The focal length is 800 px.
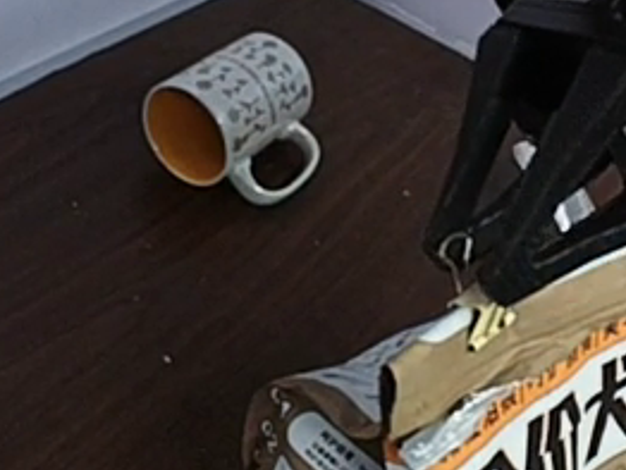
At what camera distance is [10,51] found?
68.0 cm

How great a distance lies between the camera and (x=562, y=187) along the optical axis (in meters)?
0.219

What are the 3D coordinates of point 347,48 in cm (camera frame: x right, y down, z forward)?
(3.6, -19.3, 82.1)

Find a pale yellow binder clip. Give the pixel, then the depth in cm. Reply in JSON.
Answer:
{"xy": [479, 318], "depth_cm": 24.3}

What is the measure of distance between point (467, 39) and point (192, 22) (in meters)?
0.328

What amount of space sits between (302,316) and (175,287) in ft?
0.299

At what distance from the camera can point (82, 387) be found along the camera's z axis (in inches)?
19.24

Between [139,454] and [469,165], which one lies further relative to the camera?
[139,454]

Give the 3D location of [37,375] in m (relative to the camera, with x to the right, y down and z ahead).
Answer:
(-0.173, 0.092, 0.487)

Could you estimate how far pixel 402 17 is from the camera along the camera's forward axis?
0.934 meters

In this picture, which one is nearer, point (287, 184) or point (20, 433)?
point (20, 433)

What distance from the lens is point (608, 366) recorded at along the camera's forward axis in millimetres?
317

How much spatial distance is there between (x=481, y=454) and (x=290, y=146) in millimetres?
468

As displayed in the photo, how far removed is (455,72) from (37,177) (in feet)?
1.487

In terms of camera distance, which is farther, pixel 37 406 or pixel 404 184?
pixel 404 184

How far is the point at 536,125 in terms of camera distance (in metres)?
0.258

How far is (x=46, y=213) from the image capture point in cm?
58.1

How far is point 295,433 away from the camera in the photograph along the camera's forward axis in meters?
0.295
